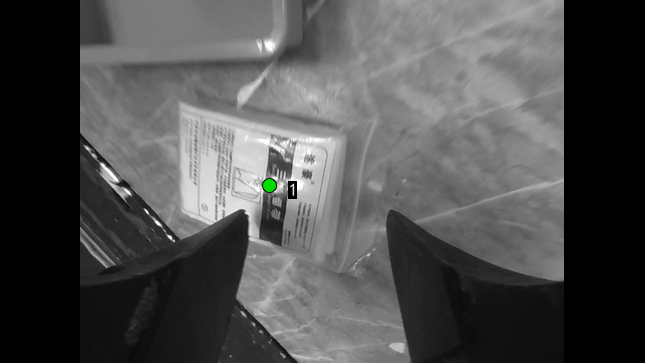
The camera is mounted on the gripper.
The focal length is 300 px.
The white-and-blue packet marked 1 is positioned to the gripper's left.
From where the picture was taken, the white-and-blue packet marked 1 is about 14.9 cm away.
